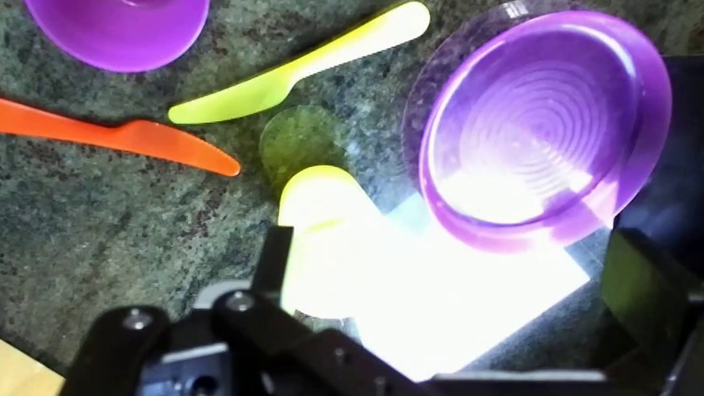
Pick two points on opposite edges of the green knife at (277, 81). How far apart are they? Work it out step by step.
Physical size ≈ 16.9 cm
Endpoints: (184, 124), (429, 12)
Size in pixels = √((429 - 184)² + (124 - 12)²) = 269 px
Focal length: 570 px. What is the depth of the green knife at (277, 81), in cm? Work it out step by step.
Distance from the camera = focal length × physical size / size in pixels = 570 × 16.9 / 269 = 35.8 cm
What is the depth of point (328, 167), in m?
0.394
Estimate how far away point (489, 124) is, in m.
0.406
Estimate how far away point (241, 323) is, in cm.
10.8
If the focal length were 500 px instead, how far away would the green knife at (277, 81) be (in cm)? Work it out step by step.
Distance from the camera = focal length × physical size / size in pixels = 500 × 16.9 / 269 = 31.4 cm
